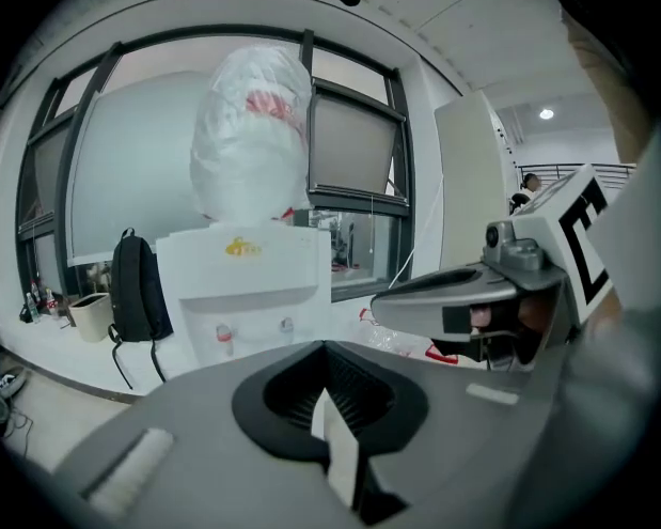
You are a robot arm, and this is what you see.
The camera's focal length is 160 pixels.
[request] The surface at (287, 274) vs the surface at (337, 292), which is nearer the lens?
[reply] the surface at (287, 274)
[request] Find the distance between the surface at (213, 281) and the camera.
[reply] ~214mm
[request] How far away from the viewer does the surface at (391, 226) sit?
[reply] ~1417mm
[request] Note to self: check how much farther the surface at (351, 208) is from the camera than the surface at (221, 274).
[reply] ~792mm
[request] What's the depth to the surface at (272, 118)?
[reply] ~232mm
